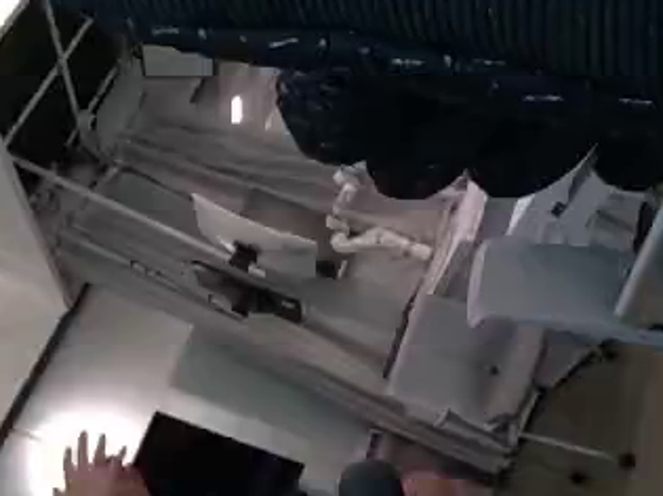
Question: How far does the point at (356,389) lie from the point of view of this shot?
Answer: About 4.51 metres.

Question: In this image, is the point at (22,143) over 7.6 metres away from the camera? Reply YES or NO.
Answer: NO

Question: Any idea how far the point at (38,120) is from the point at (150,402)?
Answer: I'd say 1.58 metres.

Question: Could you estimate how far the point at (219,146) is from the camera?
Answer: Looks like 5.06 metres.

